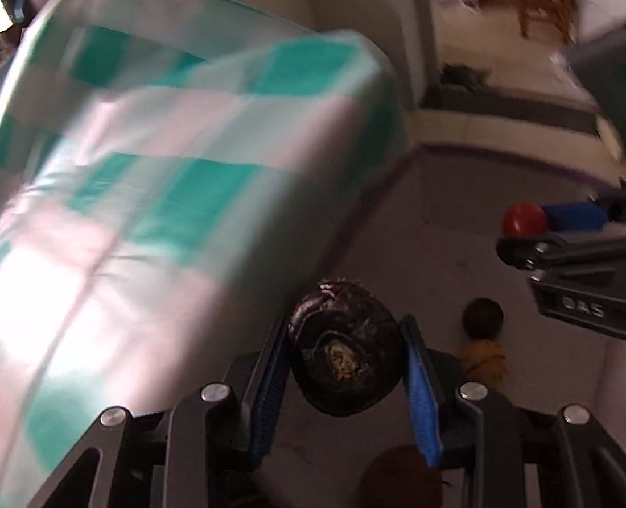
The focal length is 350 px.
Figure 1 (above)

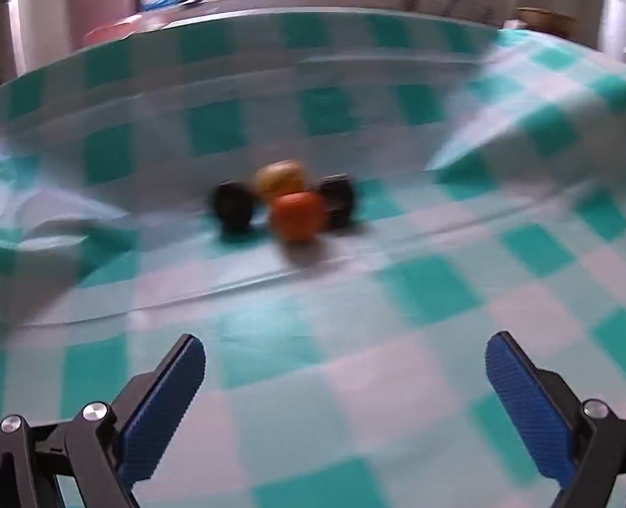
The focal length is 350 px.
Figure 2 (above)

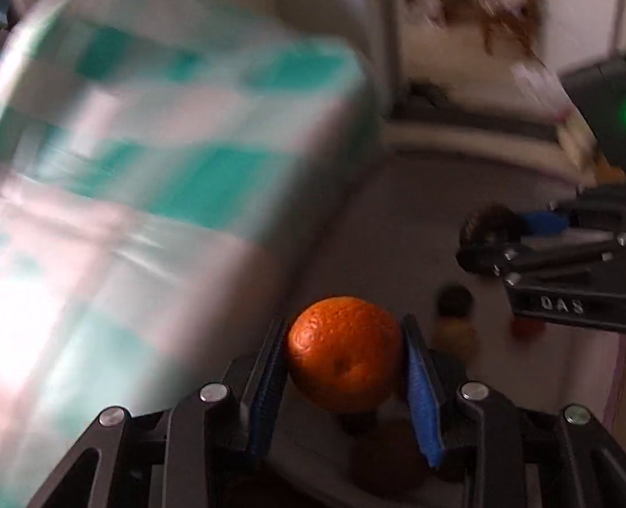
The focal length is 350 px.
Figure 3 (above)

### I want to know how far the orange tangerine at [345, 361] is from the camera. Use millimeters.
Approximately 96 millimetres

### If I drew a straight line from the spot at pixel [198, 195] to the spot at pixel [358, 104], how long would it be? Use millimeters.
Approximately 112 millimetres

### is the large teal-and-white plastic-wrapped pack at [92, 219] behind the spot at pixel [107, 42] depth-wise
No

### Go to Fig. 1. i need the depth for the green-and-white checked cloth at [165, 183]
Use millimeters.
Approximately 168 millimetres

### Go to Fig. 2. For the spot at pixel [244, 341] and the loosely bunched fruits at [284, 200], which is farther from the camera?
The loosely bunched fruits at [284, 200]

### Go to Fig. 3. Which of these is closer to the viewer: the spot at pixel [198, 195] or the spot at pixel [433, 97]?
The spot at pixel [198, 195]

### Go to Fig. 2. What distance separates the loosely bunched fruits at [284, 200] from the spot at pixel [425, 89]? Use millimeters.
Approximately 246 millimetres

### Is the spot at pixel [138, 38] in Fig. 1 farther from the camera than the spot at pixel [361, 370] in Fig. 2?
Yes

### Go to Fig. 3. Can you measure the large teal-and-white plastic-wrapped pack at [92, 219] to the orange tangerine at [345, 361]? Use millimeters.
Approximately 172 millimetres

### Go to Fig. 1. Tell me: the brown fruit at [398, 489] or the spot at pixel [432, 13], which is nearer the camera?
The brown fruit at [398, 489]

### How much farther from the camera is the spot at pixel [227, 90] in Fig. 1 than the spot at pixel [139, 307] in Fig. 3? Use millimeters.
74 millimetres

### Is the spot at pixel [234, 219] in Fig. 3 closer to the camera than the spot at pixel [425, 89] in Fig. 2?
Yes

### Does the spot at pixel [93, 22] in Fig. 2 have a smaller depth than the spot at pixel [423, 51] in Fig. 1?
Yes

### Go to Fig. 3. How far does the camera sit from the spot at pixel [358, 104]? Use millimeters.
Approximately 202 millimetres

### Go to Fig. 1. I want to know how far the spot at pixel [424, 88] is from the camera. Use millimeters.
Approximately 1236 millimetres

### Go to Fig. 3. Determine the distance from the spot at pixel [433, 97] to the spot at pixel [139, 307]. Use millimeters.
Approximately 1519 millimetres

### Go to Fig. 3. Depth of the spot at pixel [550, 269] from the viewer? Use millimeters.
Approximately 125 millimetres

